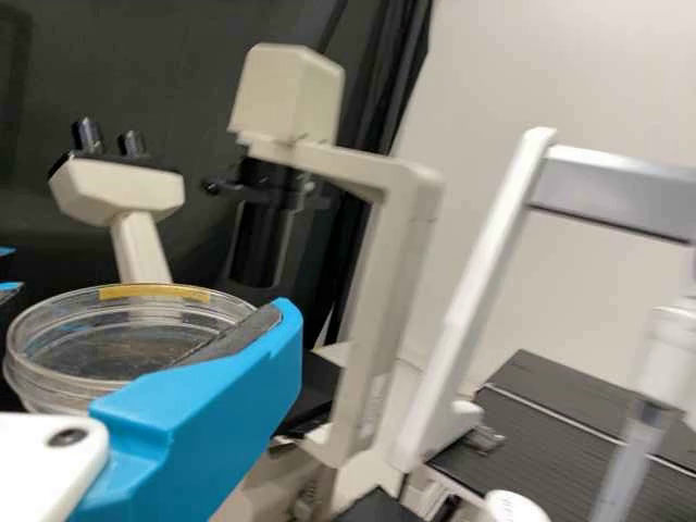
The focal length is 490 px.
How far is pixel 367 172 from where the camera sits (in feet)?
1.057

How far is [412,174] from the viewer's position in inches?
12.06

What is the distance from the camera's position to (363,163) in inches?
12.69

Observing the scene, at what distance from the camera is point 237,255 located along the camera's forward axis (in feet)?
1.271
